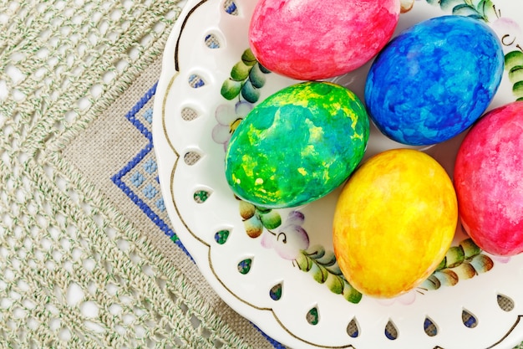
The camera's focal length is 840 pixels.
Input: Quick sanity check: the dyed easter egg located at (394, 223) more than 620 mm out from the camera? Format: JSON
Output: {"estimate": false}
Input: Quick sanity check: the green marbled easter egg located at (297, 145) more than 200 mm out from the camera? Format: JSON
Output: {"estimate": true}
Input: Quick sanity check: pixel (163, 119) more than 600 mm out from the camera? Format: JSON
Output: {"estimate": false}
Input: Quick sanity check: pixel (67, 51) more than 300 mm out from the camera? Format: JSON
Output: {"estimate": true}
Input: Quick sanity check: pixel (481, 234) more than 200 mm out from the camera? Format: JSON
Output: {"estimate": true}
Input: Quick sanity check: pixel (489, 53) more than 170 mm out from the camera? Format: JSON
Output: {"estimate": true}
